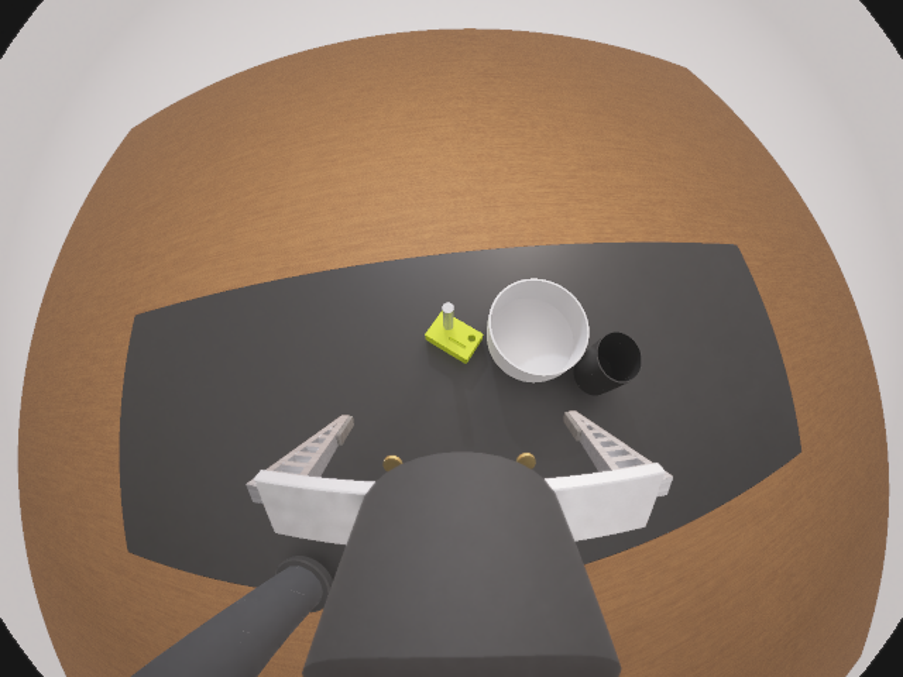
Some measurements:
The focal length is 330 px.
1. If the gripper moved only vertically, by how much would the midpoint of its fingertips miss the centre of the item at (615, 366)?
24 cm
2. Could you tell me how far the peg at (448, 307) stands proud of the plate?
6 cm
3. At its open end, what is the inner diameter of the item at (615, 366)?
7 cm
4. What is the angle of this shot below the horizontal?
70°
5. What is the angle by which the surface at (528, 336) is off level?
0°
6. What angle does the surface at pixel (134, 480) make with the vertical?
90°
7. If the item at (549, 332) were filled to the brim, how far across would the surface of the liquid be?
14 cm
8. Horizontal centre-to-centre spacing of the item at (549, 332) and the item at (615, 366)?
11 cm
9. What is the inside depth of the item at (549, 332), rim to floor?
5 cm
